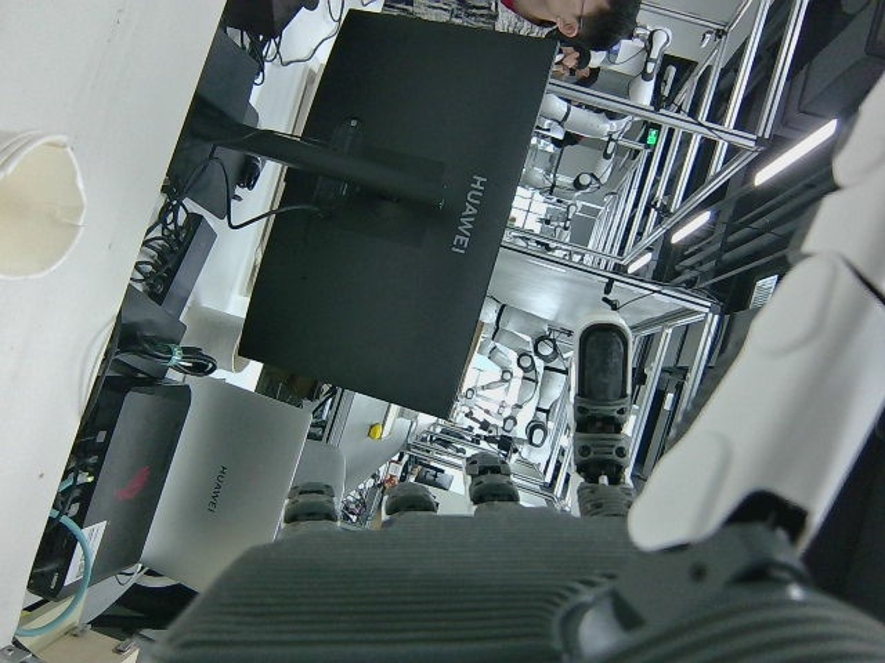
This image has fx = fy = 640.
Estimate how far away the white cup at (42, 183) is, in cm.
37.5
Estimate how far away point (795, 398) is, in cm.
8.7
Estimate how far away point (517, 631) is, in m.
0.094
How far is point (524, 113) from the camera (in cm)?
84.1
